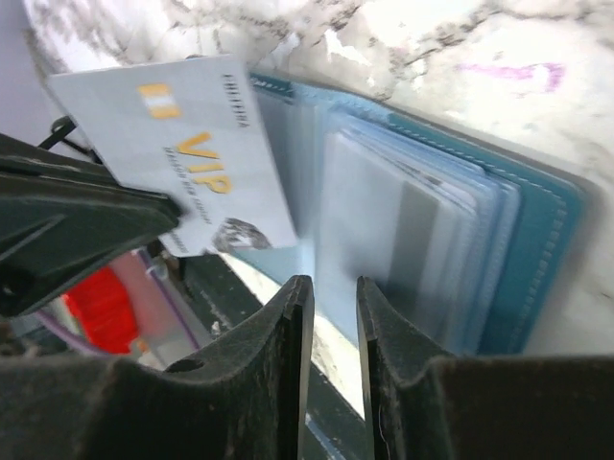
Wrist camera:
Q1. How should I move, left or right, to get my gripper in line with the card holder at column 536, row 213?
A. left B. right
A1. B.

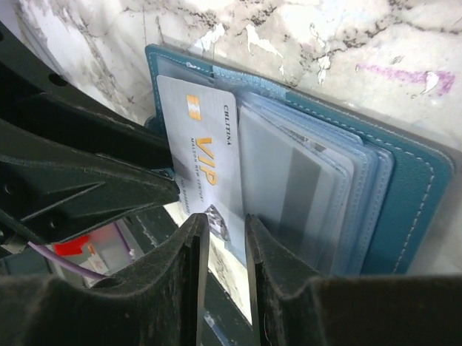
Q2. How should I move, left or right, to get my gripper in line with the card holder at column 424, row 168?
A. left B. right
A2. B.

